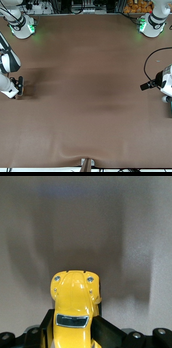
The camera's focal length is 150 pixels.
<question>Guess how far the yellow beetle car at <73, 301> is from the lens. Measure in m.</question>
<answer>About 0.131 m.</answer>
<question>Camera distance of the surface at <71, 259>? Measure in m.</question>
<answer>The surface at <71, 259> sits about 0.149 m away.</answer>
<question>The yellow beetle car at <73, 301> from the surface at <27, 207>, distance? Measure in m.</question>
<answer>0.097 m or so.</answer>
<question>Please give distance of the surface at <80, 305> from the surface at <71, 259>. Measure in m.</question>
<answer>I'd say 0.045 m.</answer>
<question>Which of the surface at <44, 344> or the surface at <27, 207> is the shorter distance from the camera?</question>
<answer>Closer: the surface at <44, 344></answer>
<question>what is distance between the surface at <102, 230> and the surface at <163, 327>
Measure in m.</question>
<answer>Approximately 0.112 m.</answer>
